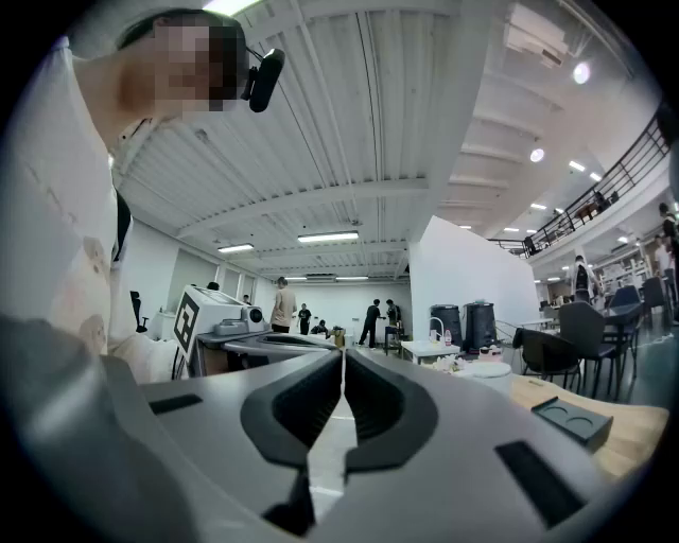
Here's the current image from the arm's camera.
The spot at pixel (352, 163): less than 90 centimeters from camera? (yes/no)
no
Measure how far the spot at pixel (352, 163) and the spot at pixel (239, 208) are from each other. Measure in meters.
approximately 2.108 meters
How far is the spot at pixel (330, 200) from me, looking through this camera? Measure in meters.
approximately 2.163 meters
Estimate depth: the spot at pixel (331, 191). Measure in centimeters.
approximately 207.7 centimeters
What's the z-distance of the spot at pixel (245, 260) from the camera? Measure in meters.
approximately 4.188 meters
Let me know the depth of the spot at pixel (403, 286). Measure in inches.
approximately 183.8 inches
